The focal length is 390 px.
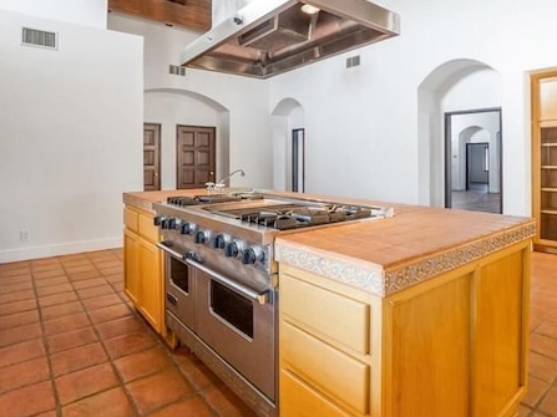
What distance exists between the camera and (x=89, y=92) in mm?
5217

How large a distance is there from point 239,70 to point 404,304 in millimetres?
2497

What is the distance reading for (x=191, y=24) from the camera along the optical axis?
23.4 ft

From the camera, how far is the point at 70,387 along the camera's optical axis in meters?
2.20

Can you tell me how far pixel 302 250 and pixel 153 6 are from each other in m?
6.88

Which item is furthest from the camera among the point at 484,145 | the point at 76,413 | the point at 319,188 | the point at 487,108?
the point at 484,145

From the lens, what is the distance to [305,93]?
24.7 feet

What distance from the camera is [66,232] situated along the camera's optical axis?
5.25 m

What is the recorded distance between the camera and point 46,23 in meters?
4.90

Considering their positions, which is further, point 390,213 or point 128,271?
point 128,271

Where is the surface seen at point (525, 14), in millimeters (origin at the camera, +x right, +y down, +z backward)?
(2965, -2335, -4427)

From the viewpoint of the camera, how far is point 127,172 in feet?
18.4

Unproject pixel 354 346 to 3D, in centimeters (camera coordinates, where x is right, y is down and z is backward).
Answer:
(22, 40, -115)

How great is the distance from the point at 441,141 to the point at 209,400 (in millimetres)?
5499

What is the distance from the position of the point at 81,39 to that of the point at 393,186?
4827 millimetres

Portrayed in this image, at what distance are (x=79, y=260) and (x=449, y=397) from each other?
463 centimetres

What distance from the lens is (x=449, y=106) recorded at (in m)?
6.00

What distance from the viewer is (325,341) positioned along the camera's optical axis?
126 cm

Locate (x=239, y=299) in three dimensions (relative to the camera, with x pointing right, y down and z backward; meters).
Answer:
(-0.17, 0.41, -1.80)

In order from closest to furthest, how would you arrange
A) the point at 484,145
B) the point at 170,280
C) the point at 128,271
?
1. the point at 170,280
2. the point at 128,271
3. the point at 484,145

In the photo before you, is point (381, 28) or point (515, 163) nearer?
point (381, 28)

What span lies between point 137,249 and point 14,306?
132cm

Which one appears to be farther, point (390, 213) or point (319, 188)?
point (319, 188)
